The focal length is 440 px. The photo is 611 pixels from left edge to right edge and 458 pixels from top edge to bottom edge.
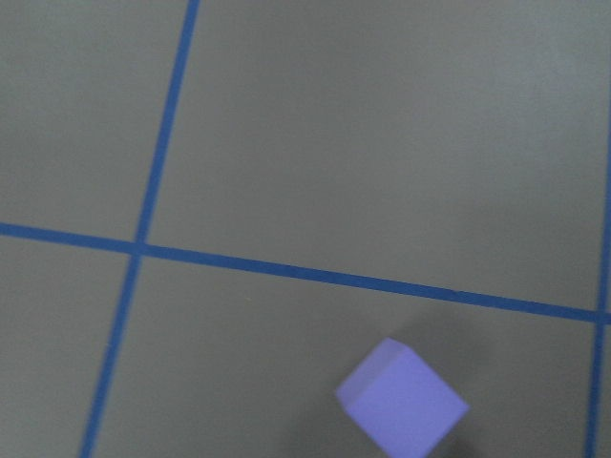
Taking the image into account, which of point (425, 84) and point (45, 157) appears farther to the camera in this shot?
point (425, 84)

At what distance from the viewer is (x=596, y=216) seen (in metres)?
0.401

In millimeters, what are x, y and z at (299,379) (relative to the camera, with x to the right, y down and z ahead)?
(-5, 119, 356)

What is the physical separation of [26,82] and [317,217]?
261mm

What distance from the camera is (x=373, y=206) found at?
380 millimetres

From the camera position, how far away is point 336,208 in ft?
1.233

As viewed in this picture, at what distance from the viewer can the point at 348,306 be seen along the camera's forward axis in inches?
14.46

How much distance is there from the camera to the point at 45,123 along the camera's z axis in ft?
1.169

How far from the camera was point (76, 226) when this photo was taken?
35.0 centimetres

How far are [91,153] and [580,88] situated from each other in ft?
1.449

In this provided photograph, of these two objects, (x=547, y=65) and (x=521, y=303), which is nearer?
(x=521, y=303)

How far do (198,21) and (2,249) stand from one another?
0.245 m

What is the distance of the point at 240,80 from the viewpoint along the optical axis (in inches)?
14.94

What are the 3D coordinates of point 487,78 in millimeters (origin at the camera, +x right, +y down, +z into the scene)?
(167, -140, 406)

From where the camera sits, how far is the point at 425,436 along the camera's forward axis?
0.290 meters

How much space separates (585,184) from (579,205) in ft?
0.070

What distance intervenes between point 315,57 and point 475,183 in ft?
0.590

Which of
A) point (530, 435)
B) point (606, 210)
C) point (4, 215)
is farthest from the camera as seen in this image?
point (606, 210)

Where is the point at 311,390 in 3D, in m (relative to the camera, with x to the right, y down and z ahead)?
(0.005, 0.128, 0.356)

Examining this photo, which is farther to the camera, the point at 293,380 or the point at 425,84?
the point at 425,84

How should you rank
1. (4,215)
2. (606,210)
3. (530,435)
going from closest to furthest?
(4,215), (530,435), (606,210)

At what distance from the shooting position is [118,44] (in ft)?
1.219

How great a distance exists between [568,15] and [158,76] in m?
0.387
